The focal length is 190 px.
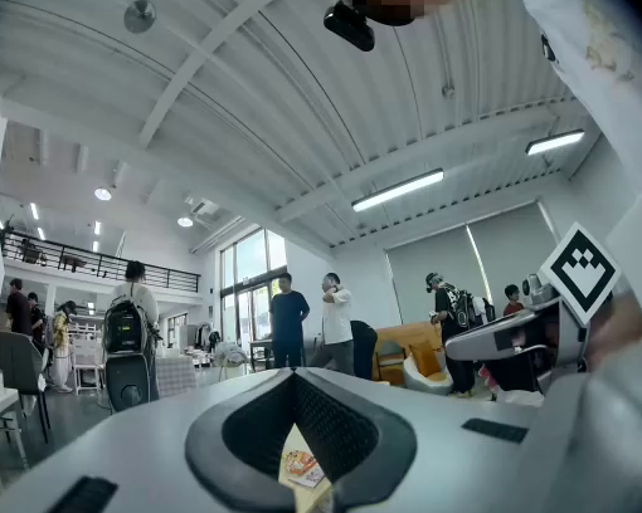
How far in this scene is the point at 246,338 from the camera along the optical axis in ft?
14.96

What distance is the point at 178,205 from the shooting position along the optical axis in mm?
4543

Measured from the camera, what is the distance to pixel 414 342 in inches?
119.32

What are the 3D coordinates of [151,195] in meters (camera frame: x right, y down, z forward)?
(-4.431, -1.802, 3.869)

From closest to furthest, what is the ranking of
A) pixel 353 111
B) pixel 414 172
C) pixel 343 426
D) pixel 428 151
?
pixel 343 426 < pixel 353 111 < pixel 428 151 < pixel 414 172

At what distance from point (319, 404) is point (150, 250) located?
6.64 metres

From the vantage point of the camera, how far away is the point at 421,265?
3.67 meters

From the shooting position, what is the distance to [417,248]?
3.79 m

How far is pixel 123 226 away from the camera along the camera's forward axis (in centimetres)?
366.4

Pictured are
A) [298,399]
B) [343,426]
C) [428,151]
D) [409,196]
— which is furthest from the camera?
[409,196]

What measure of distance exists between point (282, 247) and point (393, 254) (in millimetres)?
2732

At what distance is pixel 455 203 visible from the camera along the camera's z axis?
136.00 inches

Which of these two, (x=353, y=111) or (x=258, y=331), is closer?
(x=353, y=111)

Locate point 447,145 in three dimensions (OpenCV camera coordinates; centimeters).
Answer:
(144.7, -127.2, 187.6)

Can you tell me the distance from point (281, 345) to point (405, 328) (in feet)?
7.25

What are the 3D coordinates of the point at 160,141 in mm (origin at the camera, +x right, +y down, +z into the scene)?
(-1393, -1111, 1250)

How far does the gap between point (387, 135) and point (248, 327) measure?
196.51 inches

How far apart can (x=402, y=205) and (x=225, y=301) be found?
203.56 inches

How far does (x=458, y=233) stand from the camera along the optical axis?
3552 mm

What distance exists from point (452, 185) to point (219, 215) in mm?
5770

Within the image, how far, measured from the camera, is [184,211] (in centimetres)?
485.7

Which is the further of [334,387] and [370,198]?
[370,198]
